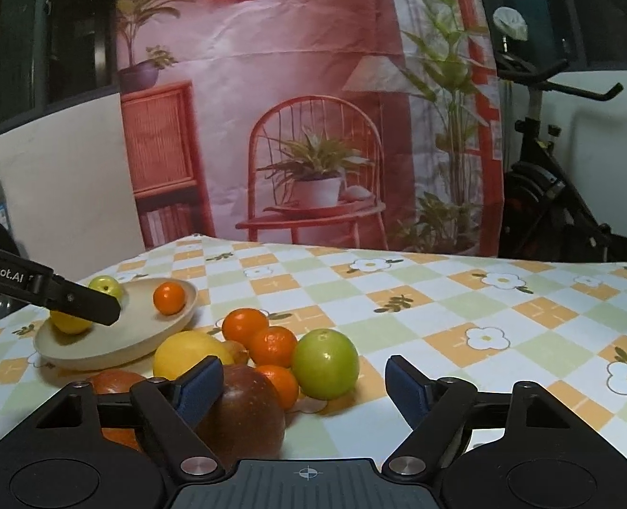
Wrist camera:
As for point (431, 56) and point (565, 284), the farther away is point (431, 56).
As for point (584, 147) and point (190, 39), the farther away is point (584, 147).
As for point (148, 394) and point (300, 230), the farther away is point (300, 230).
distance from point (300, 230) to point (431, 56) is roughly 73.7 centimeters
The real-world distance between point (190, 39) and point (148, 394) is approximately 103.1 centimeters.
Point (233, 329) is at a depth of 28.8 centimeters.
Measured point to point, point (584, 147) and point (233, 329) are 153.1 centimeters apart.
